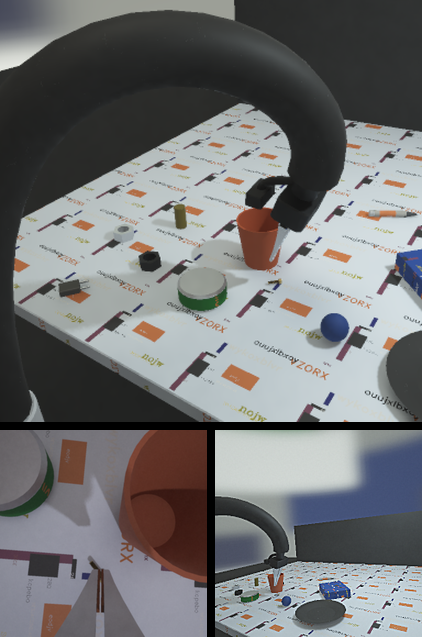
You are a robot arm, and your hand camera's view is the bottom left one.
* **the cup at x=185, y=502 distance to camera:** 6.1in
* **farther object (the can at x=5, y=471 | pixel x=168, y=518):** pixel x=168, y=518
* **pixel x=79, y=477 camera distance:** 6.8in
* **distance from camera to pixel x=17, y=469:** 5.2in
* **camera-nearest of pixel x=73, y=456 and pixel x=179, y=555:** pixel x=179, y=555
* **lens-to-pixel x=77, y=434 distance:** 6.9in
